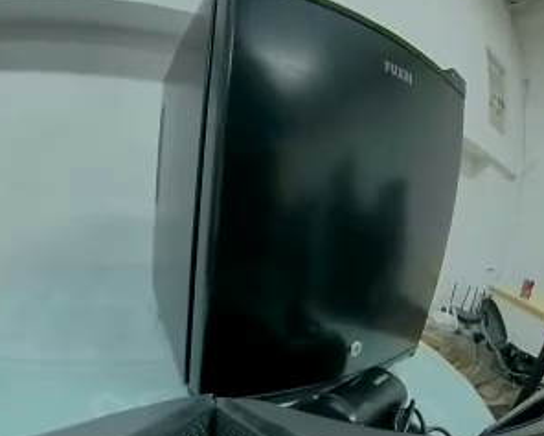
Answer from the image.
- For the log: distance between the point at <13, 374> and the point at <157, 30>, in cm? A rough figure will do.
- Roughly 87 cm in a straight line.
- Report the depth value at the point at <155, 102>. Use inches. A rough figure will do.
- It's 28 in away.
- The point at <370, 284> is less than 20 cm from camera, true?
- no
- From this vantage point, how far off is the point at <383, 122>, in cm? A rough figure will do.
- That's 30 cm.
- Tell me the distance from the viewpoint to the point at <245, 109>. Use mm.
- Approximately 227 mm.
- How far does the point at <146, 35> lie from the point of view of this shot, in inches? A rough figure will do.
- Depth: 27 in.
